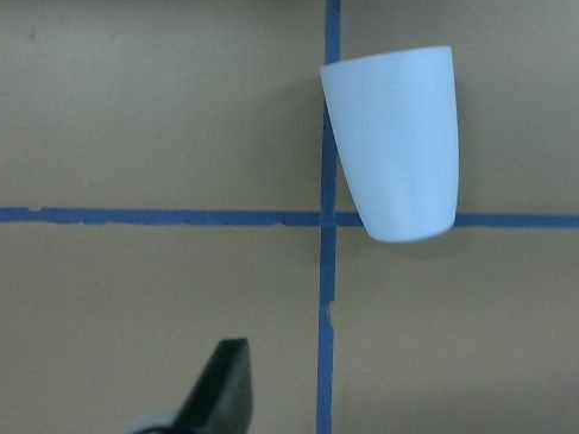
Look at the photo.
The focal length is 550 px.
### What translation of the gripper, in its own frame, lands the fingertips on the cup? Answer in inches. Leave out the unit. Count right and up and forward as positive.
-0.2, +2.7, +5.4

